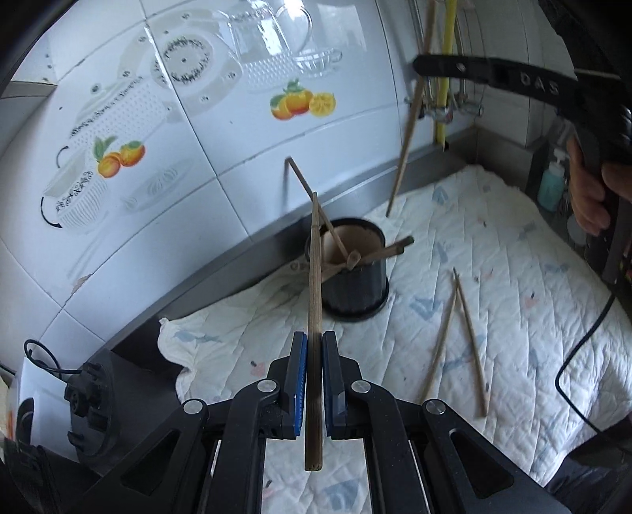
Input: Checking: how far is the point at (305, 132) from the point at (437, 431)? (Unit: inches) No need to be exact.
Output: 14 in
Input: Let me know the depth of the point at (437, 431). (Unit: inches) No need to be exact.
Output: 2 in
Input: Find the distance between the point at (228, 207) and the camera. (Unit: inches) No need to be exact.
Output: 12 in
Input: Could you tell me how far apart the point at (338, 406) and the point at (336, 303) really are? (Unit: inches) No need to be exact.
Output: 11 in
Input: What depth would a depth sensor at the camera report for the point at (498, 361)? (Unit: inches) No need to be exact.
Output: 10 in
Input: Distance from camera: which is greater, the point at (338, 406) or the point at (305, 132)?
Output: The point at (305, 132)
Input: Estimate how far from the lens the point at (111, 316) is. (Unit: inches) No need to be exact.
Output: 11 in
